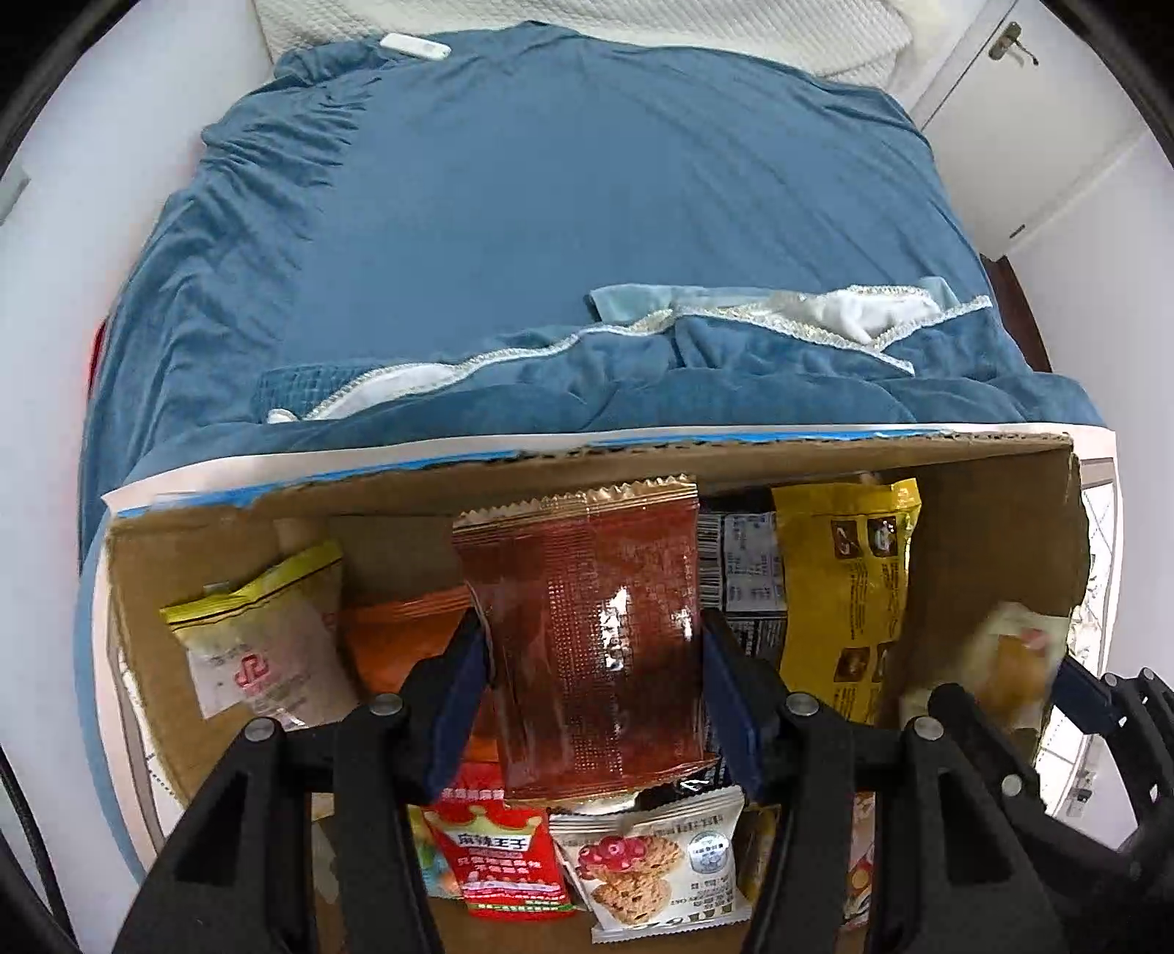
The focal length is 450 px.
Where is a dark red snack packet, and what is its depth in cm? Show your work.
Location: (585, 584)
Edge pixels: (494, 663), (698, 623)
Size in pixels = sqrt((698 - 494)**2 + (663 - 623)**2) = 208 px
Physical size ~ 5.2 cm
Distance from the camera = focal length * physical size / size in pixels = 450 * 5.2 / 208 = 11.2 cm
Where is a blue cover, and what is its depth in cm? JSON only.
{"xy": [381, 207], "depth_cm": 45.1}
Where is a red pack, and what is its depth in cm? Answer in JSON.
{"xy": [499, 853], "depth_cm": 15.1}
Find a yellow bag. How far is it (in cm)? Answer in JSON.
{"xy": [841, 534], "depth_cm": 15.5}
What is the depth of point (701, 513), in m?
0.17
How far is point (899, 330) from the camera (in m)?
0.27
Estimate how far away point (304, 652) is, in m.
0.13
